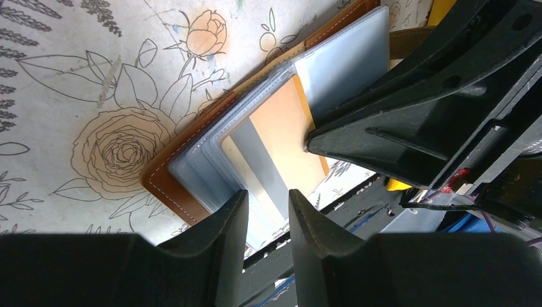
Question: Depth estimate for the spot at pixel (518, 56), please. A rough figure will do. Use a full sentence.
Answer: The spot at pixel (518, 56) has a depth from the camera of 0.12 metres.

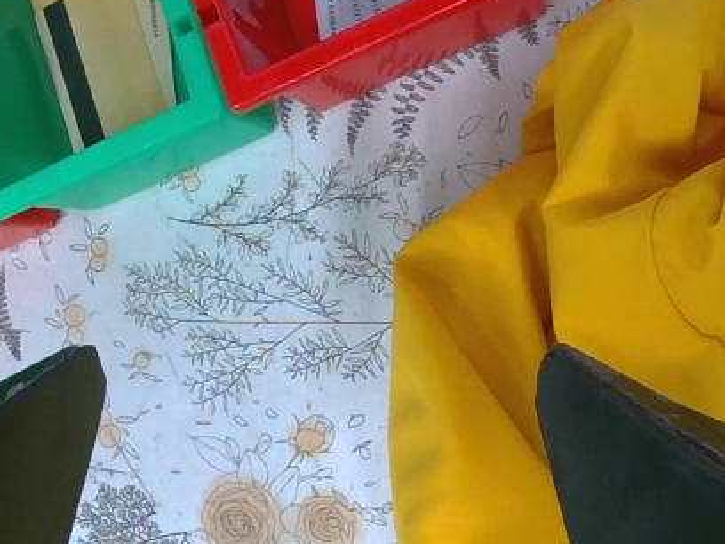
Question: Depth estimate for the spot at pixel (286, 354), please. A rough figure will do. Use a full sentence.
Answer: The spot at pixel (286, 354) has a depth from the camera of 0.34 metres.

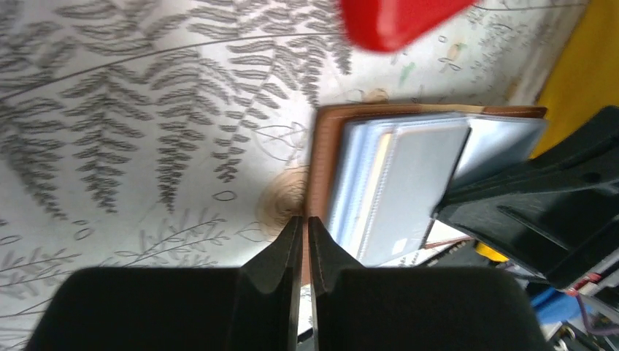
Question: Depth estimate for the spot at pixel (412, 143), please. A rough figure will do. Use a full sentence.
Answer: The spot at pixel (412, 143) has a depth from the camera of 0.15 metres.

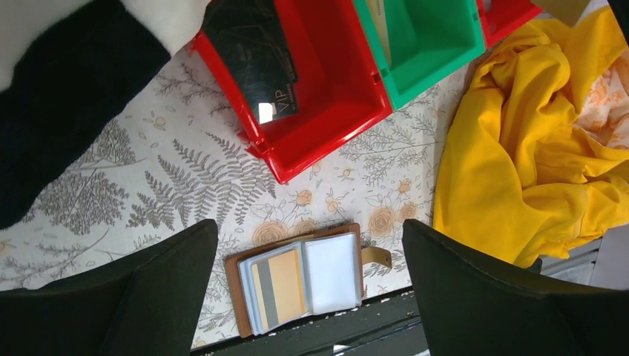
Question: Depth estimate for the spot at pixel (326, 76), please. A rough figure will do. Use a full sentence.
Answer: The spot at pixel (326, 76) has a depth from the camera of 0.31 metres.

